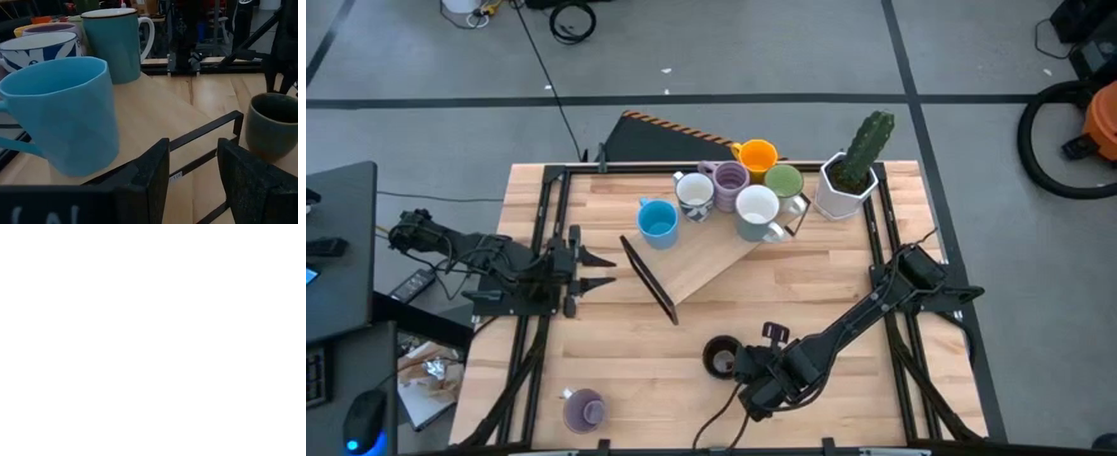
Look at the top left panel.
Input: What do the fingertips have to move, sideways, up/down and forward/back, to reach the blue mug at 59,112? (in cm) Reply in plain English.
Output: The fingertips will meet the blue mug at 59,112 after a gripper-frame move of 10.1 cm left, 0.4 cm up and 4.7 cm forward.
